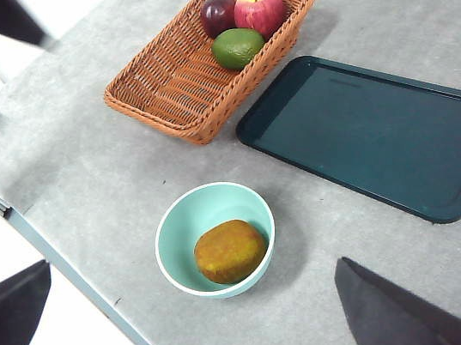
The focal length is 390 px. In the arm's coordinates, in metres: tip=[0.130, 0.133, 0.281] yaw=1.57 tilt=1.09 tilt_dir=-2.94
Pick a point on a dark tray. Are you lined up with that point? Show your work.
Dark tray: at (378, 133)
Where the gripper would land if lowered straight down: below the picture
Error right in the picture ≈ 0.124 m
Error up in the picture ≈ 0.258 m
Picture right, in the arm's axes = (cos(yaw), sin(yaw)) = (cos(1.57), sin(1.57)) = (0.001, 1.000)
Picture up, in the arm's axes = (-sin(yaw), cos(yaw)) = (-1.000, 0.001)
Move = error right * picture right + error up * picture up = 0.124 * (0.001, 1.000) + 0.258 * (-1.000, 0.001) = (-0.258, 0.124) m
Target = tip + move = (0.130, 0.133) + (-0.258, 0.124) = (-0.128, 0.257) m
Distance to move = sqrt((-0.258)^2 + 0.124^2) = 0.286 m
Lined up (within 0.02 m)? 0.286 >= 0.02, so no
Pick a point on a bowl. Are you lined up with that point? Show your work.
Bowl: at (209, 204)
Where the gripper would land if lowered straight down: below the picture
Error right in the picture ≈ -0.066 m
Error up in the picture ≈ 0.190 m
Picture right, in the arm's axes = (cos(yaw), sin(yaw)) = (cos(1.57), sin(1.57)) = (0.001, 1.000)
Picture up, in the arm's axes = (-sin(yaw), cos(yaw)) = (-1.000, 0.001)
Move = error right * picture right + error up * picture up = -0.066 * (0.001, 1.000) + 0.190 * (-1.000, 0.001) = (-0.190, -0.066) m
Target = tip + move = (0.130, 0.133) + (-0.190, -0.066) = (-0.060, 0.067) m
Distance to move = sqrt((-0.190)^2 + (-0.066)^2) = 0.201 m
Lined up (within 0.02 m)? 0.201 >= 0.02, so no
